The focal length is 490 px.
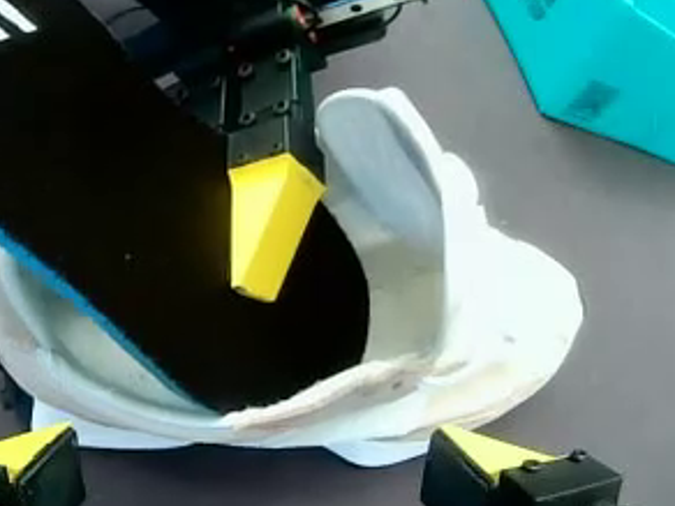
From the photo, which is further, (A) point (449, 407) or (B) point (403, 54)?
(B) point (403, 54)

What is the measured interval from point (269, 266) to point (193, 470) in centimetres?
12.3

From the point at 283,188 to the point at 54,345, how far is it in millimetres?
80

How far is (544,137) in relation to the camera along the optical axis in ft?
1.293

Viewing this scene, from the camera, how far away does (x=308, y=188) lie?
13.8 centimetres

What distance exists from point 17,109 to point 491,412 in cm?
21.4

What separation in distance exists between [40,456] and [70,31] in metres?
0.092

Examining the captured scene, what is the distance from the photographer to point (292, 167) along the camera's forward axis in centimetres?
13.2

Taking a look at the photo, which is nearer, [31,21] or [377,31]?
[31,21]

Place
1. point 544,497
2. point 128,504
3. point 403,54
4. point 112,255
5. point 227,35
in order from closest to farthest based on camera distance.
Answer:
point 544,497 < point 112,255 < point 227,35 < point 128,504 < point 403,54

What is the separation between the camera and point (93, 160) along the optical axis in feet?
0.309

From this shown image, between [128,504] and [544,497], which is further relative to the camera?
[128,504]

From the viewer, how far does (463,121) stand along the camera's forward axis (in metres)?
0.364

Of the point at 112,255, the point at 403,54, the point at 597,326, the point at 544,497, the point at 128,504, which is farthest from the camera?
the point at 403,54

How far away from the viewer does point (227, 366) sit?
126 millimetres

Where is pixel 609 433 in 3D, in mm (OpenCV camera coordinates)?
(192, 120, 282)

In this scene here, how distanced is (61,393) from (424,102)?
320 millimetres

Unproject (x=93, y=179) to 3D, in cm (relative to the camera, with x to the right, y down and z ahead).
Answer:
(-5.2, -1.6, 9.4)

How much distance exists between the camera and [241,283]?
0.126 meters

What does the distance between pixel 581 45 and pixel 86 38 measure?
0.396 m

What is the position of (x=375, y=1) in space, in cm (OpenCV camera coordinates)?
(1.6, -8.5, 14.9)

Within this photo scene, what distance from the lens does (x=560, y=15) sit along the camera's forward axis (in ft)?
1.224

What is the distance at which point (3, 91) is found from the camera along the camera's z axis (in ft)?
0.242
